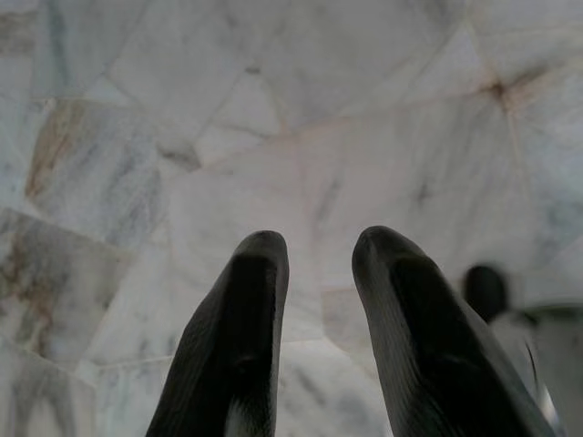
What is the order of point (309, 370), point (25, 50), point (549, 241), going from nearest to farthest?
1. point (549, 241)
2. point (309, 370)
3. point (25, 50)

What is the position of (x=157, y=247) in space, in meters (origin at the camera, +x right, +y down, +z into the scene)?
(-0.313, 0.062, 0.841)

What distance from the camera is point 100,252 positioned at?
885mm

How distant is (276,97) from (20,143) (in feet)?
2.35

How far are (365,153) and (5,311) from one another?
993 mm

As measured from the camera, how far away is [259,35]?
80.4 centimetres

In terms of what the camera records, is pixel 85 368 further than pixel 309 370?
Yes

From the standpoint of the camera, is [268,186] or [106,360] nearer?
[268,186]

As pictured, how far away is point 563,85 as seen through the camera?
61.5 cm

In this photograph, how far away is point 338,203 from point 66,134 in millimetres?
717

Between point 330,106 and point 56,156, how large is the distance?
70.9 centimetres

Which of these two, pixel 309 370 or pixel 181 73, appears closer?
pixel 309 370

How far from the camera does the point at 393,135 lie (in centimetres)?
68.9

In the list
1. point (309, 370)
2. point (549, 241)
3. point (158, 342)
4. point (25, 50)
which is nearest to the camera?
point (549, 241)

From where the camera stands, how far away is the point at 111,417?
0.86m

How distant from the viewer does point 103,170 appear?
2.925ft

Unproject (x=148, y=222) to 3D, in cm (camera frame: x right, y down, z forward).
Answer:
(-33.7, 0.6, 85.0)

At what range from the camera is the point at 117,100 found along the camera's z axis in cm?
89.0

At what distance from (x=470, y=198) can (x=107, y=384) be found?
88.7cm

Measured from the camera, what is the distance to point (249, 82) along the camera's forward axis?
2.615 ft

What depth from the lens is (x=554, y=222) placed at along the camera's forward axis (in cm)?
60.8

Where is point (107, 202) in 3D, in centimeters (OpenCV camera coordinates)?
(-45.0, -4.2, 88.4)

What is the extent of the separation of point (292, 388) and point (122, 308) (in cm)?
43.8
